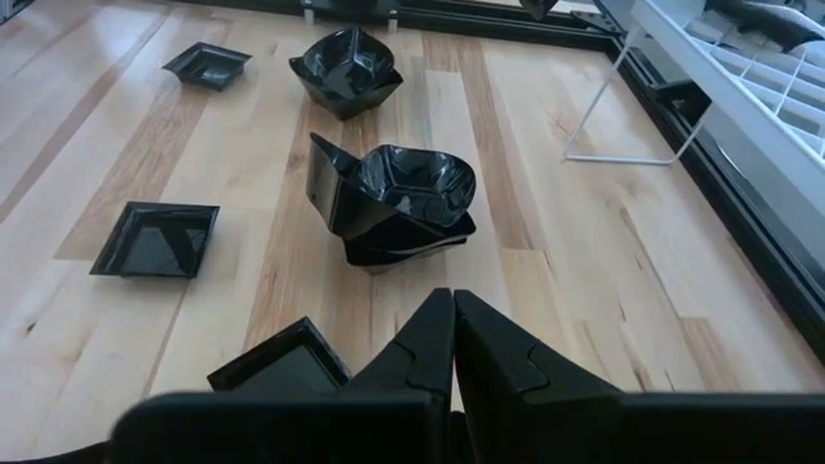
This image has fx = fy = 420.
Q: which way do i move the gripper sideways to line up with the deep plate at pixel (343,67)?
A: Left.
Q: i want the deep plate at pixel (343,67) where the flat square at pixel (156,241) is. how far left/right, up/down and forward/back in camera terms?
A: Left by 0.107 metres, down by 0.169 metres, back by 0.126 metres.
